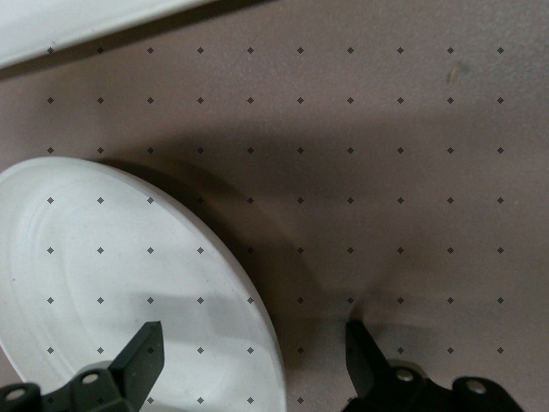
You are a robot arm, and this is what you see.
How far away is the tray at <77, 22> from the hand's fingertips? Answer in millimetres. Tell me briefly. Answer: Distance is 159 mm.
